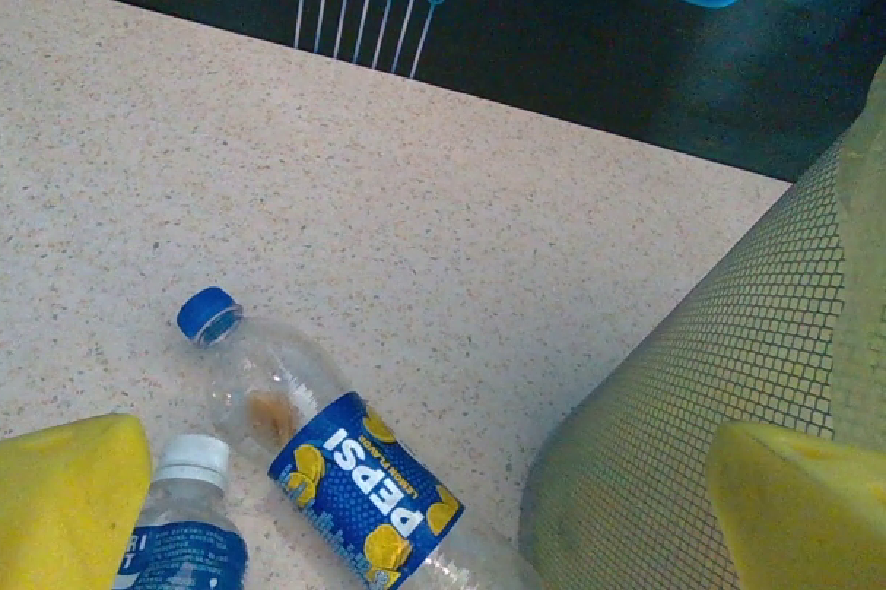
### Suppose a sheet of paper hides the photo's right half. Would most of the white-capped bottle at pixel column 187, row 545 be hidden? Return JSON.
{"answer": "no"}

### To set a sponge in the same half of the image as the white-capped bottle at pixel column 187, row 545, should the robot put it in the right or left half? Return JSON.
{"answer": "left"}

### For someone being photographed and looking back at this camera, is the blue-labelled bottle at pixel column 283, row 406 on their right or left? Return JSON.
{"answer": "right"}

